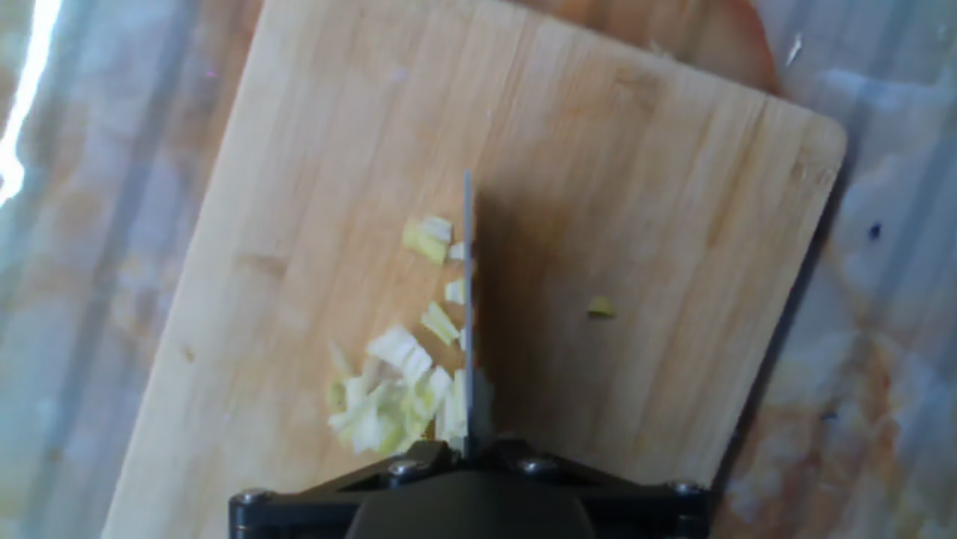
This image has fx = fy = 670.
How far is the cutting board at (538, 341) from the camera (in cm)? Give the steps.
Real size ≈ 23.6 cm
Opposite edges: (195, 235), (742, 405)
Size in the image = √((742 - 195)² + (405 - 235)²) = 573 px
Depth = focal length × real size / size in the image = 670 × 23.6 / 573 = 27.6 cm
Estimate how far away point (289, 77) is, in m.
0.263
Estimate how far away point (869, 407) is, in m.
0.304
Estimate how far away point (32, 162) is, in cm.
28.4
